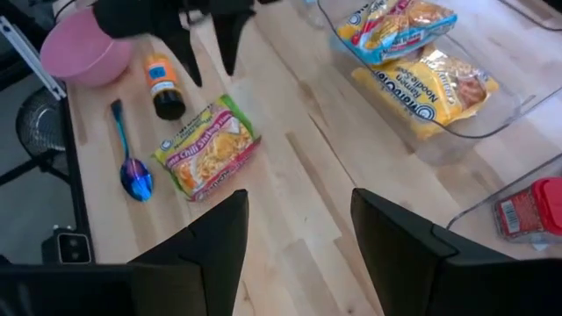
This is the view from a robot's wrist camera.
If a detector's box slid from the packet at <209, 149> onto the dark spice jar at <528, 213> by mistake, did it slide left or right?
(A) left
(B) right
B
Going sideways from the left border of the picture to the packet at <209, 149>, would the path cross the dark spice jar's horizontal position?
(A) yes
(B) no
B
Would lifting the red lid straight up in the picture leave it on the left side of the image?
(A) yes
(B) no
B
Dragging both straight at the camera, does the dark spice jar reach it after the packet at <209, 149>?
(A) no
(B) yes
A
